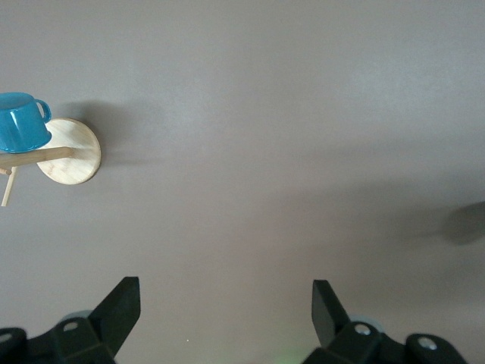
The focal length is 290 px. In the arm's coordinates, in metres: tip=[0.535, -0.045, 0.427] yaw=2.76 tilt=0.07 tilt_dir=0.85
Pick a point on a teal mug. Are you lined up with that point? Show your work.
Teal mug: pixel (21, 120)
Where the gripper would land: (244, 183)
Error right in the picture ≈ -0.324 m
Error up in the picture ≈ 0.123 m
Picture right, in the arm's axes = (cos(yaw), sin(yaw)) = (cos(2.76), sin(2.76)) = (-0.928, 0.372)
Picture up, in the arm's axes = (-sin(yaw), cos(yaw)) = (-0.372, -0.928)
Move = error right * picture right + error up * picture up = -0.324 * (-0.928, 0.372) + 0.123 * (-0.372, -0.928) = (0.255, -0.235) m
Goal = tip + move = (0.535, -0.045) + (0.255, -0.235) = (0.790, -0.280) m
Distance to move = sqrt(0.255^2 + (-0.235)^2) = 0.347 m
Lined up (within 0.02 m)? 0.347 >= 0.02, so no
